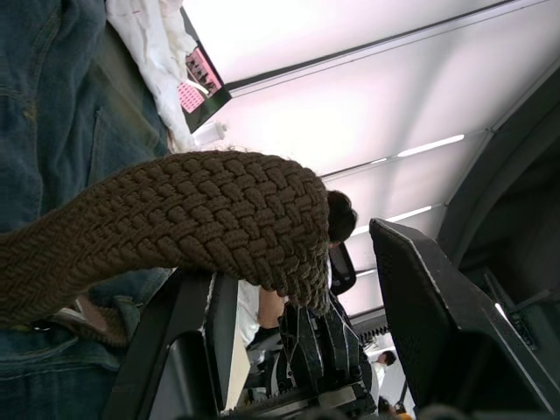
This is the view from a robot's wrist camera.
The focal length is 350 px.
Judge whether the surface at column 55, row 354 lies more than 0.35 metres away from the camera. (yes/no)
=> no
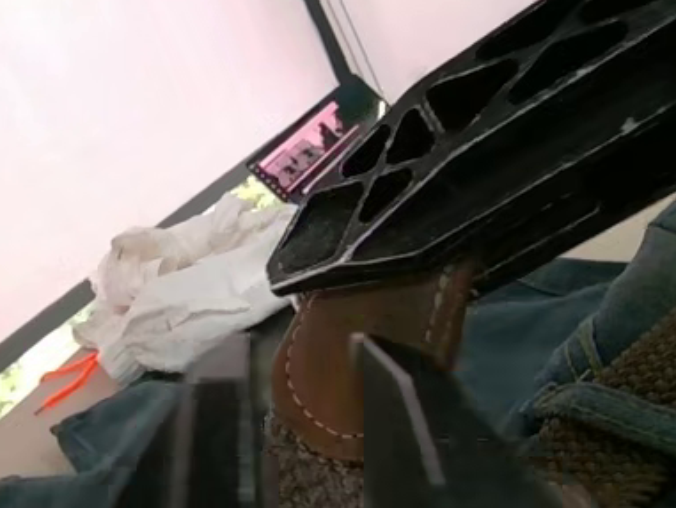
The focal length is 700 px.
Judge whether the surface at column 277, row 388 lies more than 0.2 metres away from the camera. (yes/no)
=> no
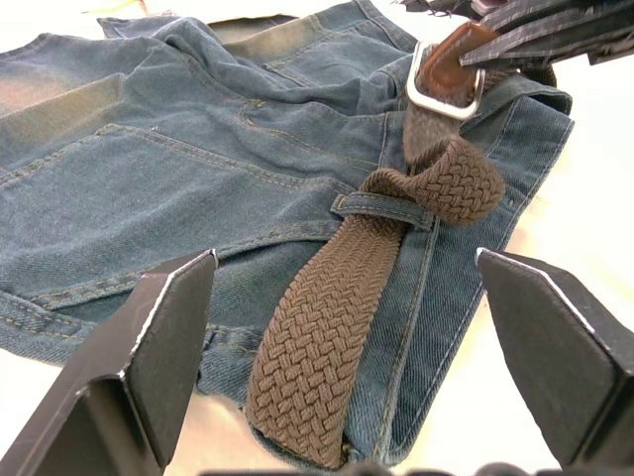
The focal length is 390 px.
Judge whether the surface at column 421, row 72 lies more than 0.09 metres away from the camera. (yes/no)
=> yes
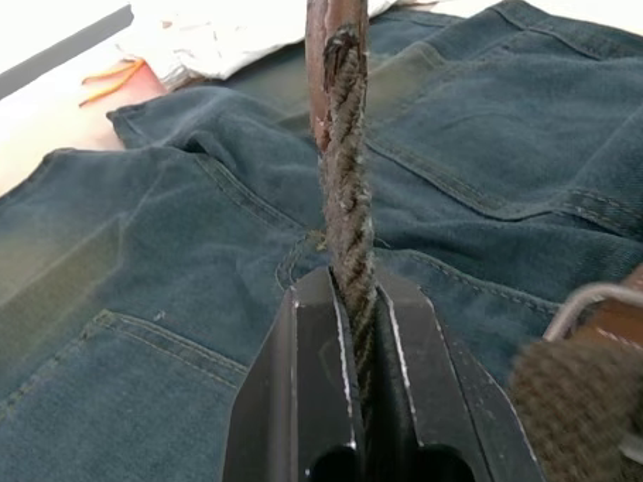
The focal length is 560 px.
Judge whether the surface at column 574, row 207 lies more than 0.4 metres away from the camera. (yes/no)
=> no
